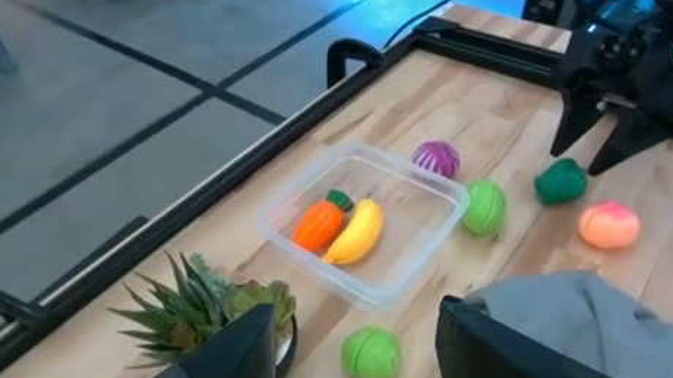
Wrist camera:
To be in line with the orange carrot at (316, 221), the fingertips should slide three millimetres left.
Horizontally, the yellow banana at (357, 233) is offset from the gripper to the right.
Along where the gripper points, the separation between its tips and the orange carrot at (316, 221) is three hundred ninety millimetres.
